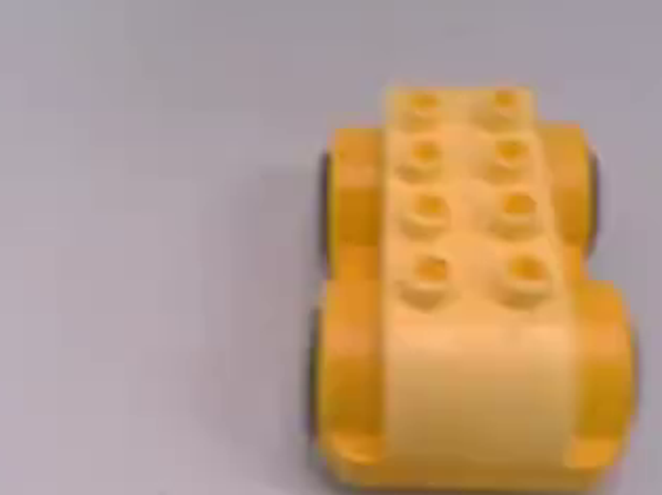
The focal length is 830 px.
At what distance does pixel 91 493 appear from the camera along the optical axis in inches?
6.38

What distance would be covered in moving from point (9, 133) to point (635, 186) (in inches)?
7.03

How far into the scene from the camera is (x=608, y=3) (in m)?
0.284

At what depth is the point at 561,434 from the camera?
139 millimetres

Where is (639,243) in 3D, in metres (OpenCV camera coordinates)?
(0.075, 0.000, 0.208)

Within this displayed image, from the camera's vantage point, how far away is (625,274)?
0.201 metres

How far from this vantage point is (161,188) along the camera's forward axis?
22.8 centimetres

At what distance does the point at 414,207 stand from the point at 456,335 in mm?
30

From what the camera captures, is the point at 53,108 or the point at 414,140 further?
the point at 53,108

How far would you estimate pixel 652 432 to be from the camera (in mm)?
170

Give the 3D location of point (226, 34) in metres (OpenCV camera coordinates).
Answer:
(-0.035, -0.069, 0.281)

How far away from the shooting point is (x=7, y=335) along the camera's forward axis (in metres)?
0.192

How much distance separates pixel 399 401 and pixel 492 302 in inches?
0.92

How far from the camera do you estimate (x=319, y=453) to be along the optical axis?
0.168 metres

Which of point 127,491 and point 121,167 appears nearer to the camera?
point 127,491

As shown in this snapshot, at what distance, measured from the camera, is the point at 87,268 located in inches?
8.16

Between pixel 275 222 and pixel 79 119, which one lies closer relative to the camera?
pixel 275 222

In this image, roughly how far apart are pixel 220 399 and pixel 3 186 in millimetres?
101

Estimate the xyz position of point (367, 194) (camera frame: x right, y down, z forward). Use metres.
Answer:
(0.007, -0.010, 0.175)

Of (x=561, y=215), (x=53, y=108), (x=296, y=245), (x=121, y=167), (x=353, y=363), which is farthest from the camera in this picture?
(x=53, y=108)

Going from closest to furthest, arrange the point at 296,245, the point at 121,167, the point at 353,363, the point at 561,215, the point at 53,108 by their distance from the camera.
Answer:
1. the point at 353,363
2. the point at 561,215
3. the point at 296,245
4. the point at 121,167
5. the point at 53,108

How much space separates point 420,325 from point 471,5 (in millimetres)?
175

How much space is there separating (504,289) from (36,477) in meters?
0.102
